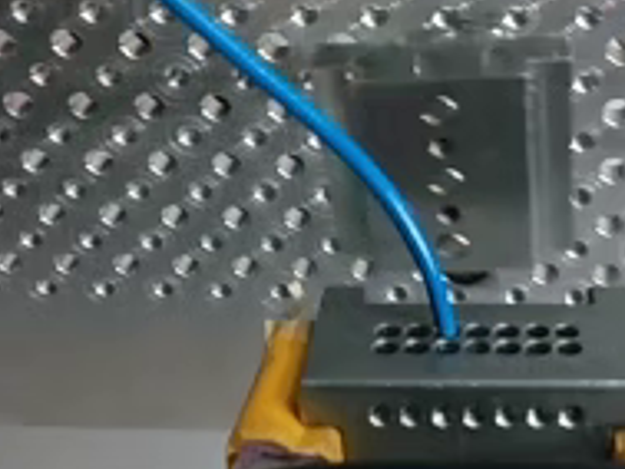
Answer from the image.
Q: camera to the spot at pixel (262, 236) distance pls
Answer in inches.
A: Estimated at 13.1 in.
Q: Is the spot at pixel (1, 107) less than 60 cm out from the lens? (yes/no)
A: yes
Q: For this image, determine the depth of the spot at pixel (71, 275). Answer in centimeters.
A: Around 35.6 cm.
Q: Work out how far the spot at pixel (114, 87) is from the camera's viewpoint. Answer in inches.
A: Around 12.2 in.
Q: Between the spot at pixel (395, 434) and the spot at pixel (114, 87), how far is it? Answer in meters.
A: About 0.205 m.
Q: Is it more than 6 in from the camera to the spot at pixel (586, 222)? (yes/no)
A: yes
